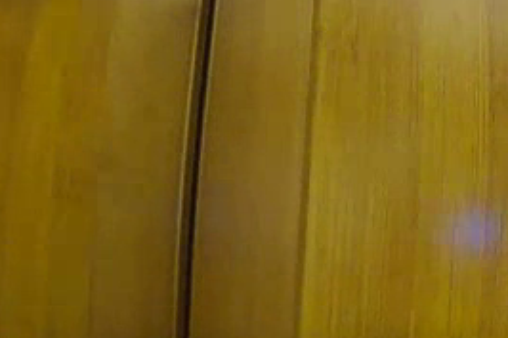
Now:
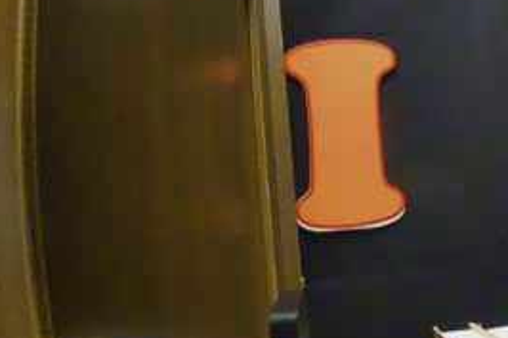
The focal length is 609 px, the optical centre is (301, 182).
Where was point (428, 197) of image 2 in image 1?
out of view
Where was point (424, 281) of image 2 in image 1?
out of view
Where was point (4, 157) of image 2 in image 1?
moved
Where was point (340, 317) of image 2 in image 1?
out of view
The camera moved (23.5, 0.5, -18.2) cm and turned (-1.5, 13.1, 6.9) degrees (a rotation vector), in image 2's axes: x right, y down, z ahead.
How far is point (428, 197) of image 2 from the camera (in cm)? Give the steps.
Same point in image 1: out of view, so can't triangulate
Depth by eye ~ 95.3 cm
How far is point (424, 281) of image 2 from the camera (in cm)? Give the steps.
Same point in image 1: out of view, so can't triangulate
Depth by eye ~ 94.2 cm
